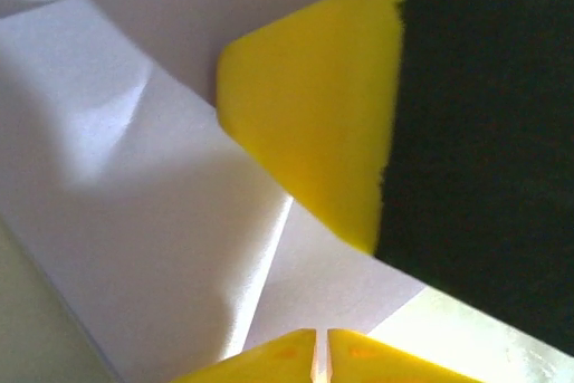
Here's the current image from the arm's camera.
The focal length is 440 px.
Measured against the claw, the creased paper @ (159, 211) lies left.
